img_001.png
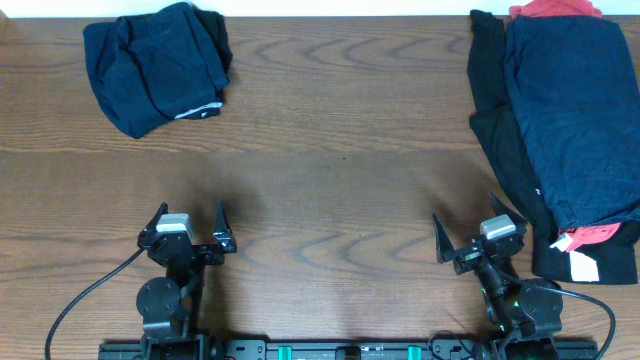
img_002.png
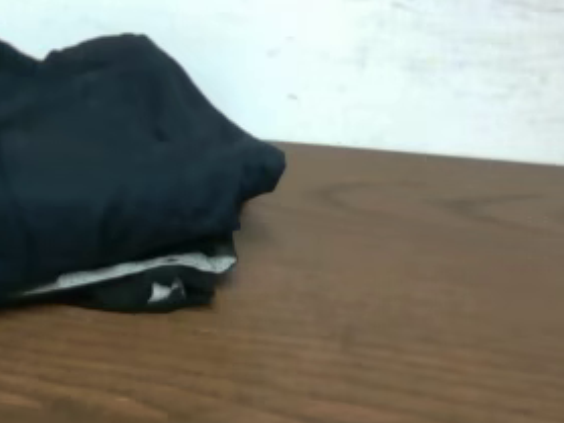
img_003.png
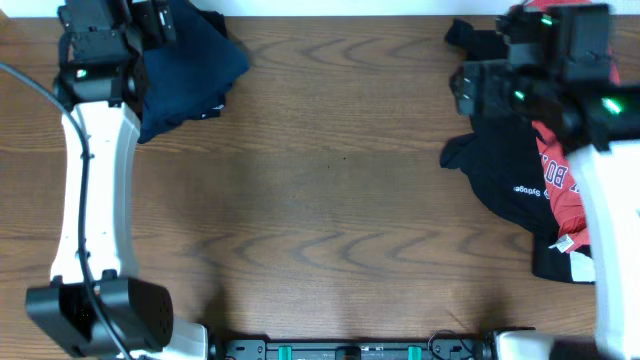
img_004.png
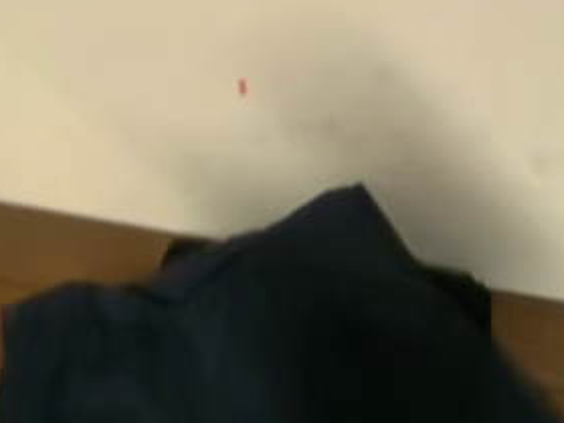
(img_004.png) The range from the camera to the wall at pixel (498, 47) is 34.3 centimetres.
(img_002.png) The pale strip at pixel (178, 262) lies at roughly 37.6 centimetres from the camera.
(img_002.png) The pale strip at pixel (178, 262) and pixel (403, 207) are 22.3 centimetres apart.
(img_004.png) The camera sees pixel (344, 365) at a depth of 37.0 centimetres.
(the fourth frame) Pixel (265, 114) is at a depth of 41.7 centimetres.
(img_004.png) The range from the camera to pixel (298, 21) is 35.9 centimetres.
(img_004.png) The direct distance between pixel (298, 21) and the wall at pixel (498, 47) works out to 10.3 centimetres.
